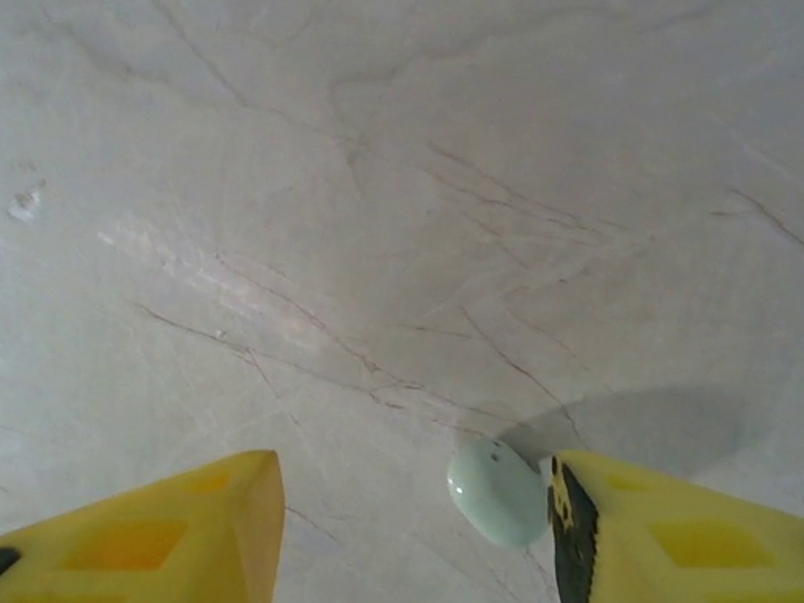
Prompt: Point to the mint-green earbud, then give the depth in cm. Return JSON.
Response: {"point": [498, 491], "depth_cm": 11.9}

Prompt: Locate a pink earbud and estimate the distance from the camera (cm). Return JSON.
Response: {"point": null, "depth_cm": null}

